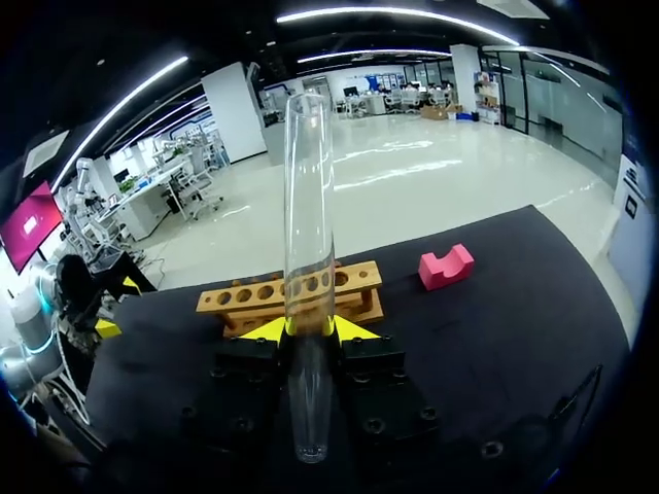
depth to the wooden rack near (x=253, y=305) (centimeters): 23.9
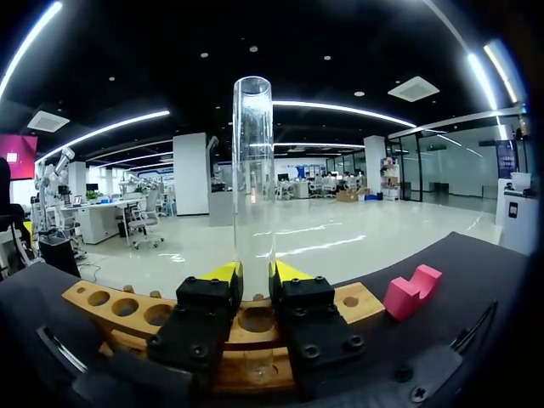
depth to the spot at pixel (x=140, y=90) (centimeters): 219.6
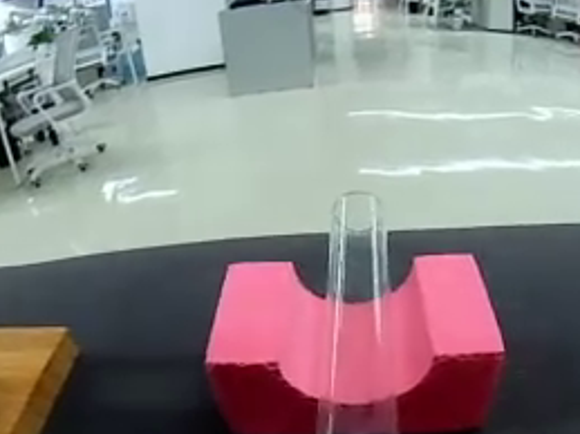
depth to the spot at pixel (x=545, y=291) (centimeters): 18.2
